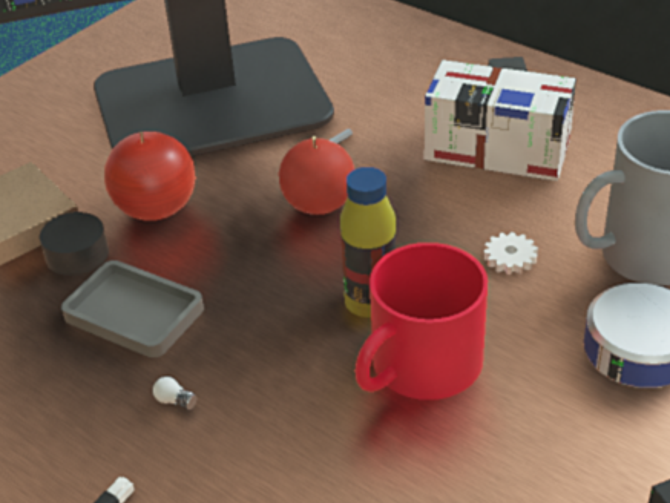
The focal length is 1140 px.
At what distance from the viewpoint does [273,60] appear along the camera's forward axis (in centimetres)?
119.7

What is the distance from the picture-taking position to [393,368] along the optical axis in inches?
33.07

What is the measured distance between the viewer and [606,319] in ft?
2.798

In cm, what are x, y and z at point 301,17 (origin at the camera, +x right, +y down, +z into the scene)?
(-3.7, -26.1, 128.1)

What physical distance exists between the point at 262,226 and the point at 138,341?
0.575 feet

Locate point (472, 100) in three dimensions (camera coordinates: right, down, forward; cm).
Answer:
(12.3, -13.4, 101.5)

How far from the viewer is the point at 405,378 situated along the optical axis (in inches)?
33.02

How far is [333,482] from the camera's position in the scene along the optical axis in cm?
79.5

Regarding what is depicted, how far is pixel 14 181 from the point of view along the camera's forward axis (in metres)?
1.036

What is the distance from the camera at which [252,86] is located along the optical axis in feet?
3.810

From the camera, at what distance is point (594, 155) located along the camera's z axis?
106.5cm

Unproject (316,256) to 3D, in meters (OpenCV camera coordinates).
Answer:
(-0.016, 0.005, 0.975)

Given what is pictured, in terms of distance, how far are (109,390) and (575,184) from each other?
1.489 feet

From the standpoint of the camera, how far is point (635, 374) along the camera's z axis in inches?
32.83
